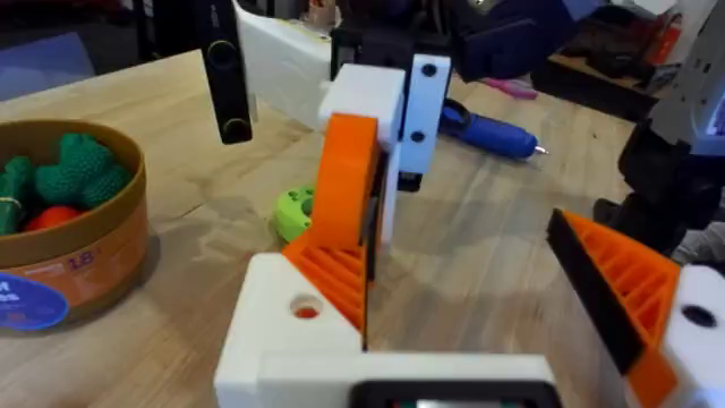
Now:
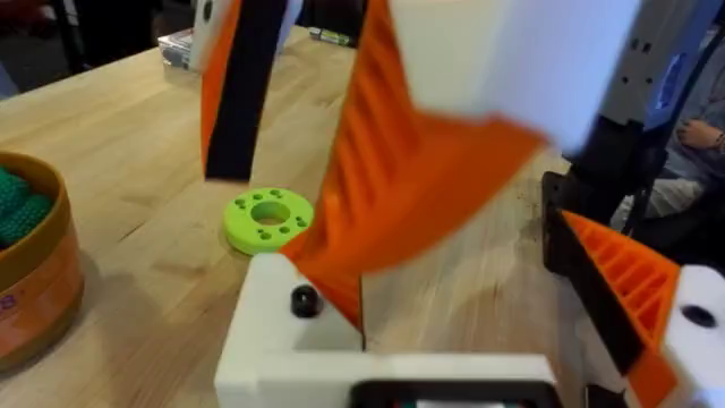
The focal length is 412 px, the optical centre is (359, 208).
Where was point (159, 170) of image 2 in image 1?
[220, 156]
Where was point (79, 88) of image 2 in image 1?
[155, 74]
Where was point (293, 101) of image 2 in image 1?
hidden
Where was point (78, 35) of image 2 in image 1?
[151, 26]
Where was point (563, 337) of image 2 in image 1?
[602, 365]
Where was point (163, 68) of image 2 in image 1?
hidden
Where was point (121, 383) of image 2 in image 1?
[172, 346]
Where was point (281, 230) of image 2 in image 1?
hidden
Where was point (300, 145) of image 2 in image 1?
hidden
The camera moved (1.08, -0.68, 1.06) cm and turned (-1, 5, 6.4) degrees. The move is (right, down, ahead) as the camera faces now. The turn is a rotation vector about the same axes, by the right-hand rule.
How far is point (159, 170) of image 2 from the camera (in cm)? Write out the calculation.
Same point in image 1: (220, 156)
Lens distortion: small
Corrected for the turn = (220, 156) rotated by (1, -5, -6.4) degrees = (173, 165)
Shift in x = 173 - 159 = 14 px
Pixels from centre = 173 - 359 = -186 px
Depth = (focal length * move right - pixels from centre * move ahead) / shift = (412 * 1.08 - (-186) * 1.06) / 14 = (444.96 - (-197.16)) / 14 = 642.12 / 14 = 45.9 cm
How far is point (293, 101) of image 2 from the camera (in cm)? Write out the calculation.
Same point in image 1: hidden, so can't triangulate
Depth by eye ≈ 65.4 cm
